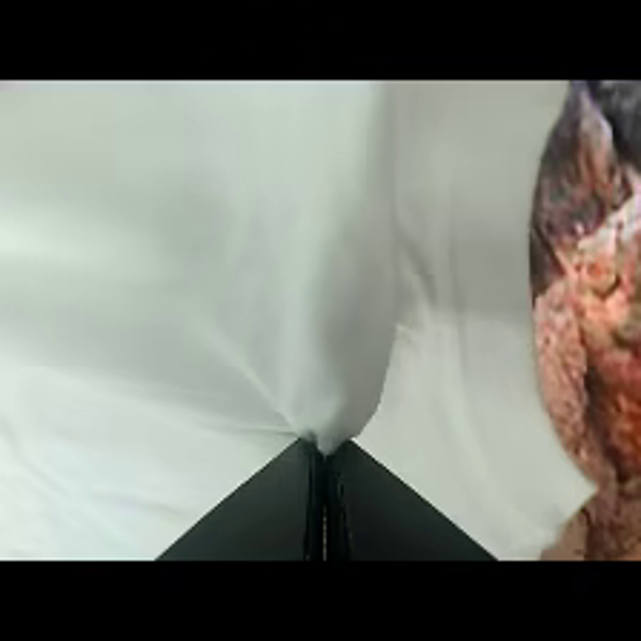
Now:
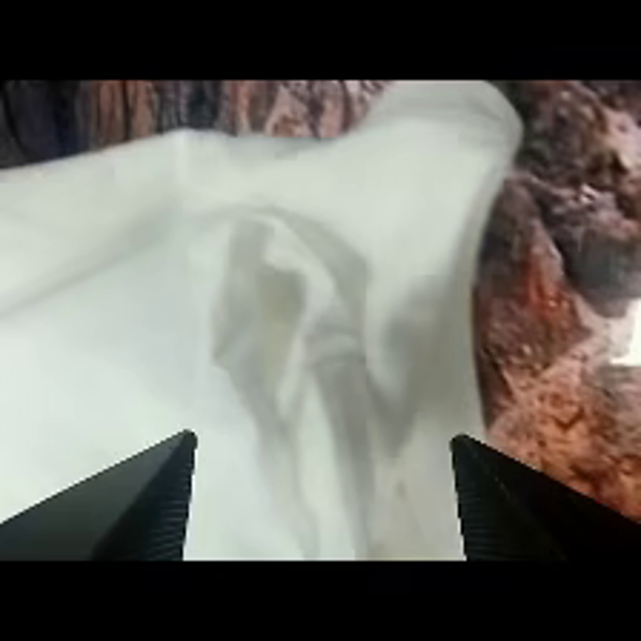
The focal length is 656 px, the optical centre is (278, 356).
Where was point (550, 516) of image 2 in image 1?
on the gripper
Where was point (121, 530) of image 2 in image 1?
on the gripper
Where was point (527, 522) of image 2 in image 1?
on the gripper
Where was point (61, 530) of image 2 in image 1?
on the gripper
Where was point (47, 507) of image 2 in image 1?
on the gripper
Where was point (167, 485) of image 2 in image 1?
on the gripper
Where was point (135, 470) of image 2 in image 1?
on the gripper
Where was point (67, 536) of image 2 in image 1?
on the gripper
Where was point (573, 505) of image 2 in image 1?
on the gripper
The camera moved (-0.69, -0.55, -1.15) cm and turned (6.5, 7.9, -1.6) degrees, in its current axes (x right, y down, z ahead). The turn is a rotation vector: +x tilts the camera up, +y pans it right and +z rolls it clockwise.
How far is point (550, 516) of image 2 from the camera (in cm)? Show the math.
In image 1: it moves with the camera, so can't triangulate
Estimated depth ≈ 11.9 cm
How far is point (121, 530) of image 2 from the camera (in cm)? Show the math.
In image 1: it moves with the camera, so can't triangulate
Estimated depth ≈ 12.3 cm
